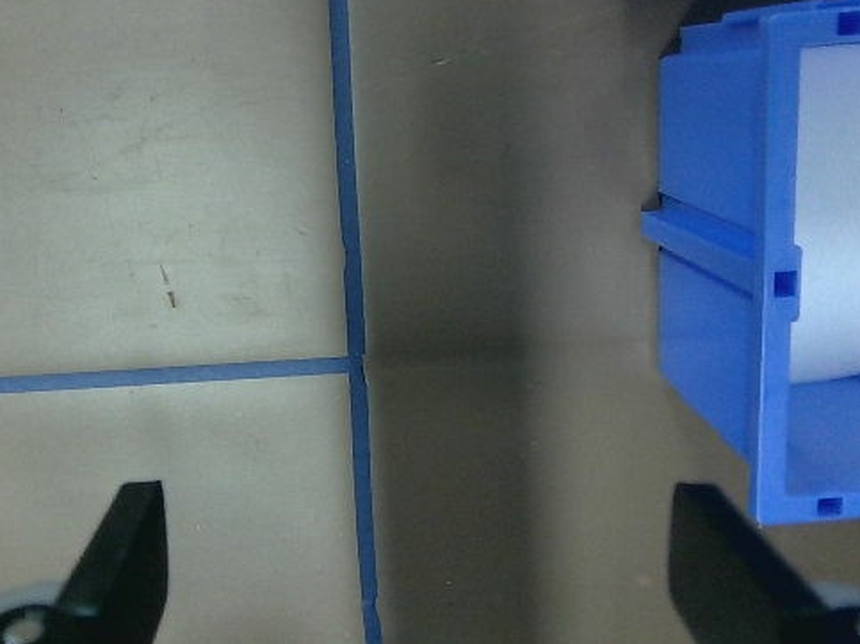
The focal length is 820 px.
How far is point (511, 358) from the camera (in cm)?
45.9
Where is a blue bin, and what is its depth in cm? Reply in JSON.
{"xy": [816, 442], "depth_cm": 38.9}
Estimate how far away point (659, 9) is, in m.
0.42
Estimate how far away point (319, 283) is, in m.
0.45
